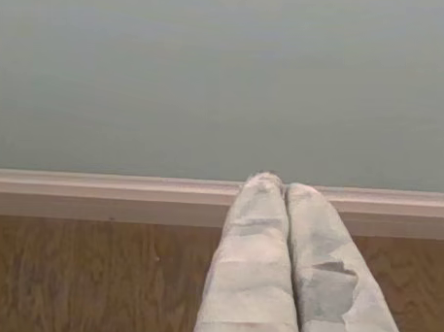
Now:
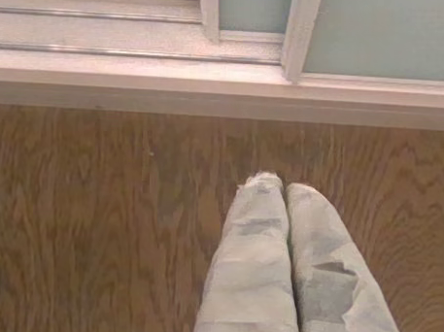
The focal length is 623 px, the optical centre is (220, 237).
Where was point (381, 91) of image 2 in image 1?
[355, 202]
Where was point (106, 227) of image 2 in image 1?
[114, 322]
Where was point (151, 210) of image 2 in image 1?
[155, 307]
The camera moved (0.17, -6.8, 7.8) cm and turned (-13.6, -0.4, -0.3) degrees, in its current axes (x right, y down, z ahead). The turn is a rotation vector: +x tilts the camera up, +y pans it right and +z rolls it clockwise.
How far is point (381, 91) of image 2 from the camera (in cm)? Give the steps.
Match in image 1: (355, 202)
Lens distortion: small
Corrected for the turn = (355, 202) rotated by (13.6, 0.4, 0.3) degrees = (366, 49)
Disparity in y = 49 − 91 = -42 px
Pixels from centre = 49 − 237 = -188 px
Depth = (focal length × move down − pixels from centre × move ahead) / disparity = (623 × (-6.8) − (-188) × 7.8) / (-42) = (-4236.4 − (-1466.4)) / (-42) = -2770 / (-42) = 66.0 cm
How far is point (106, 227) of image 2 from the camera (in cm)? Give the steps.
Match in image 1: (114, 322)
Lens distortion: small
Corrected for the turn = (114, 322) rotated by (13.6, 0.4, 0.3) degrees = (119, 173)
Disparity in y = 173 − 227 = -54 px
Pixels from centre = 173 − 237 = -64 px
Depth = (focal length × move down − pixels from centre × move ahead) / disparity = (623 × (-6.8) − (-64) × 7.8) / (-54) = (-4236.4 − (-499.2)) / (-54) = -3737.2 / (-54) = 69.2 cm
